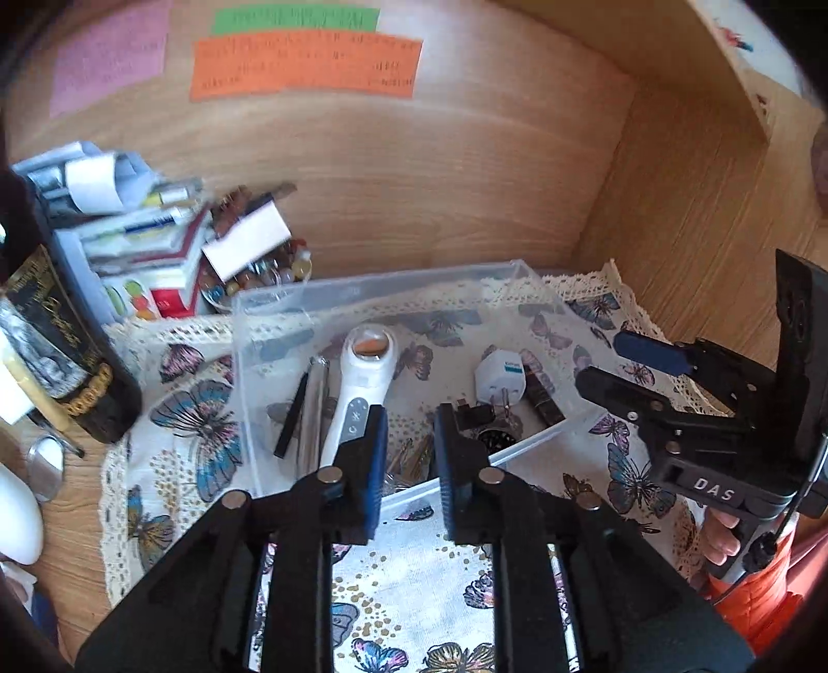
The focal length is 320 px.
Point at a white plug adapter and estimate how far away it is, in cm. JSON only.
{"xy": [499, 375], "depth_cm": 23.6}
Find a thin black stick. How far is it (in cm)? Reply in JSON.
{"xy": [290, 420], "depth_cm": 20.8}
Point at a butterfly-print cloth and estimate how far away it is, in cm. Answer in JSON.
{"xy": [414, 579], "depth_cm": 15.3}
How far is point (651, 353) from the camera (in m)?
0.165
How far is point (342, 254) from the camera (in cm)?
35.0
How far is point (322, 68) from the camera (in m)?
0.197
